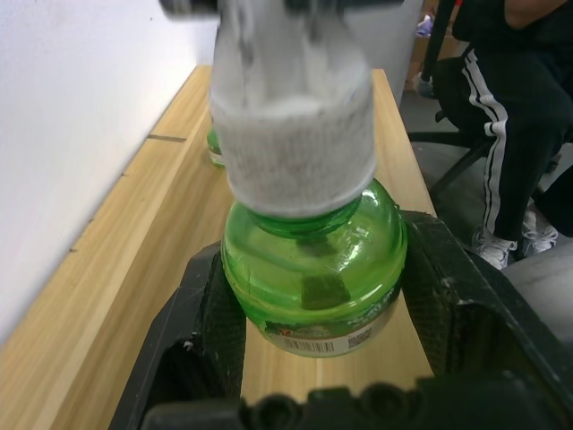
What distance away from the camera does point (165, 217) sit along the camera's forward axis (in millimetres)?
271

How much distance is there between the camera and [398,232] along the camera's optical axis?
77mm

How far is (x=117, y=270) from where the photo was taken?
0.233 meters

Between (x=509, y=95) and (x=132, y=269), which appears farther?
(x=509, y=95)

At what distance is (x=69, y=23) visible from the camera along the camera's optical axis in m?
0.240

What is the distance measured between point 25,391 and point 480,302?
21.8 cm

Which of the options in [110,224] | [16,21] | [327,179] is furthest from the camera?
[110,224]

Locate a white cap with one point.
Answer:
[297, 148]

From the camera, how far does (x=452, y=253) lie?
71 millimetres

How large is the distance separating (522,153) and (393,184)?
30.51 inches

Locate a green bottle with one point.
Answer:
[215,148]

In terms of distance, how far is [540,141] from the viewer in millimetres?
875

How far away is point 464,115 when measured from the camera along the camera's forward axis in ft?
3.049

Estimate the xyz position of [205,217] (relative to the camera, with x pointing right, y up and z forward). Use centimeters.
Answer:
(-6.6, -0.1, 27.4)

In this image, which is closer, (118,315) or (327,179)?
(327,179)

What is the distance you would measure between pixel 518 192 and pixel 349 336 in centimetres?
101.8

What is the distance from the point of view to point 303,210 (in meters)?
0.060

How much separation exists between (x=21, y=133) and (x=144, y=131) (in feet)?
0.511

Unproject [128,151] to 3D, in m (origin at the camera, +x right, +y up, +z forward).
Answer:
(-0.154, 0.061, 0.332)
